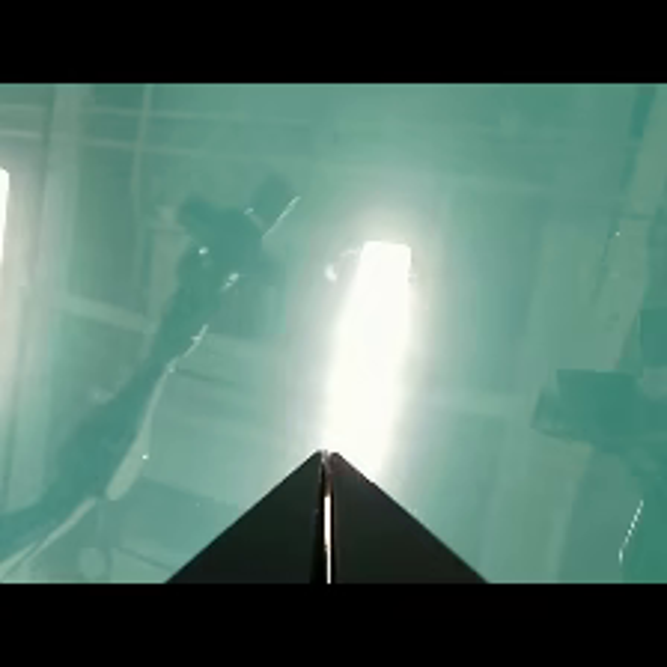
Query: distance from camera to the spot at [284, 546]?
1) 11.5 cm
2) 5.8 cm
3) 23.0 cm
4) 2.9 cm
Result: 1
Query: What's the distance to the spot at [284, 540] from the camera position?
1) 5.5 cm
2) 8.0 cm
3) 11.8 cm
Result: 3
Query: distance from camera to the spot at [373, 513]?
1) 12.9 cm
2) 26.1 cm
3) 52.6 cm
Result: 1
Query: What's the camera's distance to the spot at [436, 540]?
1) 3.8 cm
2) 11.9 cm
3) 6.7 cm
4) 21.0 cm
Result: 2
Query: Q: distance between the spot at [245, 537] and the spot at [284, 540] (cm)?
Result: 0.7 cm.
